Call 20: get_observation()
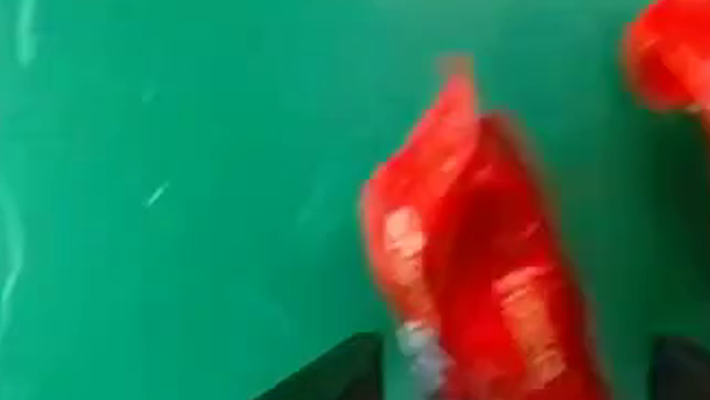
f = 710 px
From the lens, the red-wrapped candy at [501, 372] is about 9.1 cm away.
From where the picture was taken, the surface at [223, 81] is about 11.7 cm away.
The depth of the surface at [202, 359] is 12.5 cm.
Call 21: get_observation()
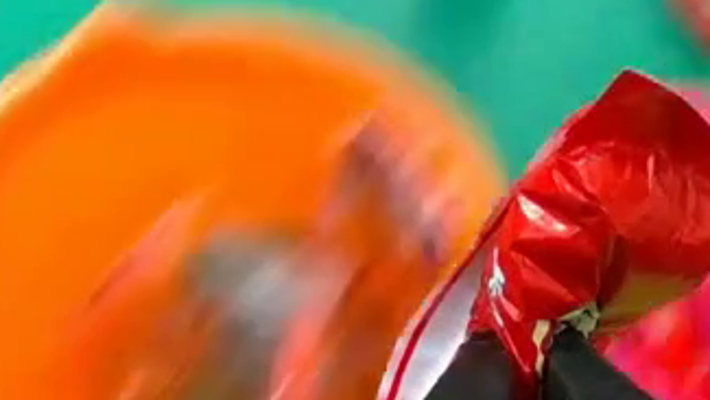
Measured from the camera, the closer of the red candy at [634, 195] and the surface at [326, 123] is the red candy at [634, 195].
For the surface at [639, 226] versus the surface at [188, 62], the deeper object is the surface at [188, 62].
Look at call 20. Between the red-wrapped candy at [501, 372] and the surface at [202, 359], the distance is 5.7 cm.
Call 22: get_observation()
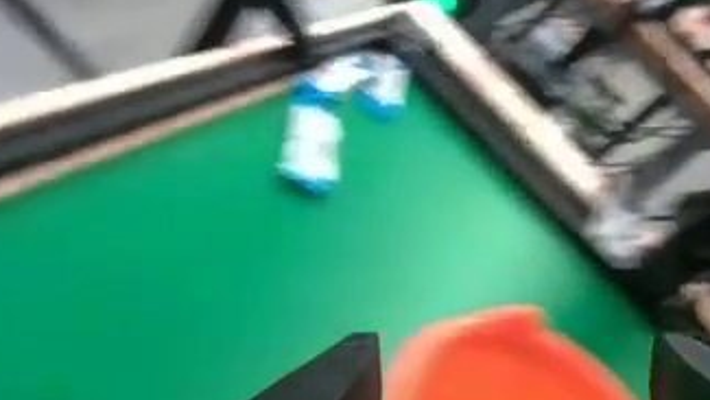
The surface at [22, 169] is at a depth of 40.3 cm.
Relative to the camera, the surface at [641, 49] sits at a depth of 155.9 cm.
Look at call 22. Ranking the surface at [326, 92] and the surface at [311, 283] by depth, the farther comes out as the surface at [326, 92].
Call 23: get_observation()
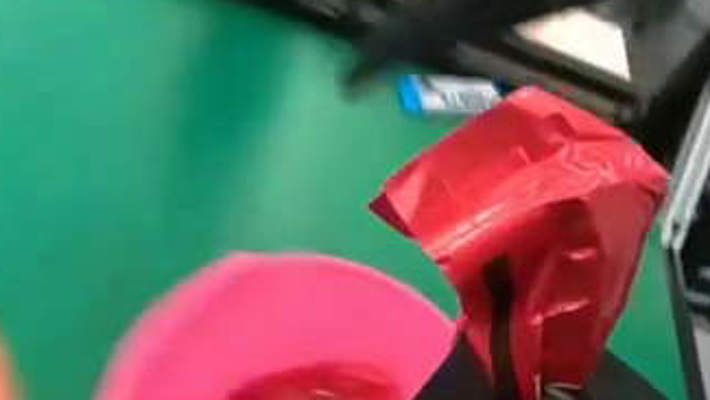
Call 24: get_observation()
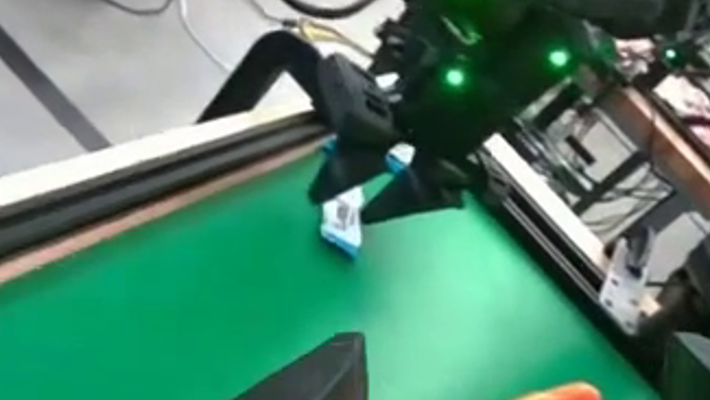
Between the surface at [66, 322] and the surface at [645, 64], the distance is 167.4 cm.
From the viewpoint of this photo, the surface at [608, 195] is 285.7 cm away.
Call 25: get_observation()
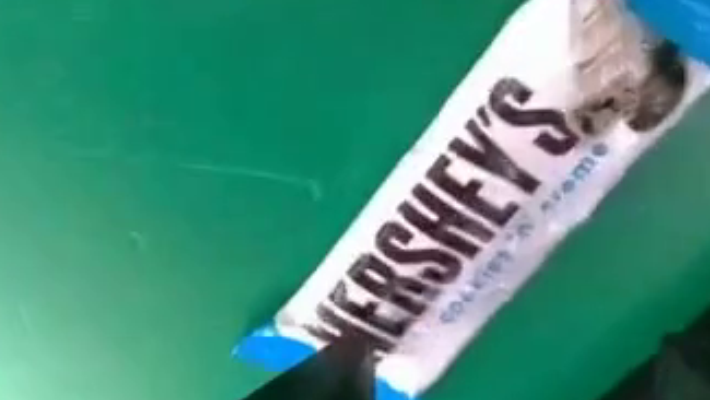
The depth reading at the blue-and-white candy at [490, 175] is 10.9 cm.
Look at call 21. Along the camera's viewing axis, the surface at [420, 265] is 26.0 cm out.
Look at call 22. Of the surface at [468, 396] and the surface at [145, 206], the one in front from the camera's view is the surface at [468, 396].
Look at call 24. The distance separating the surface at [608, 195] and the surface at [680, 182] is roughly 131.4 cm.
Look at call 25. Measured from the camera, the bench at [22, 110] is 10.7 cm away.
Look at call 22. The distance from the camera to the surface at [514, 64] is 268.1 cm.
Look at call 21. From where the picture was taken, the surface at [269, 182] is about 28.4 cm away.
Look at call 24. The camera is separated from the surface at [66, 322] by 35.7 cm.
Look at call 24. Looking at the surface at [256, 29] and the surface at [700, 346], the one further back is the surface at [256, 29].
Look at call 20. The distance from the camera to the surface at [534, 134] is 11.1 cm.
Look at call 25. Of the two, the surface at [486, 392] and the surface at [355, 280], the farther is the surface at [486, 392].
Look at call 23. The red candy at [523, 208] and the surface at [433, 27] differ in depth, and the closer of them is the red candy at [523, 208].
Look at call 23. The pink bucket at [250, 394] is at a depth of 32.0 cm.
